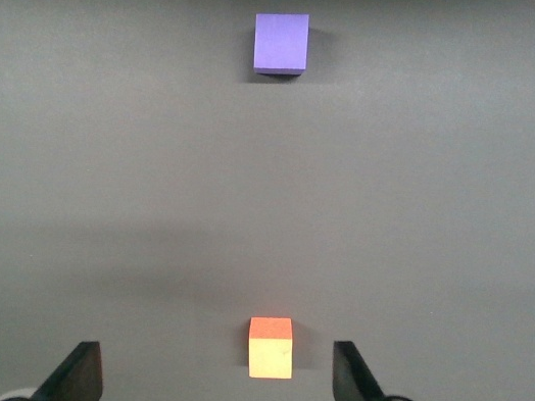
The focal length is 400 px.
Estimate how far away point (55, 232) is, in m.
0.604
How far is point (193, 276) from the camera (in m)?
0.598
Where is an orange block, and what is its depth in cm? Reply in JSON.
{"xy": [270, 334], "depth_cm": 56.7}
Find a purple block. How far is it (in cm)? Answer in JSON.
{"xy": [281, 33], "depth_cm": 45.8}
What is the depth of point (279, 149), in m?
0.544
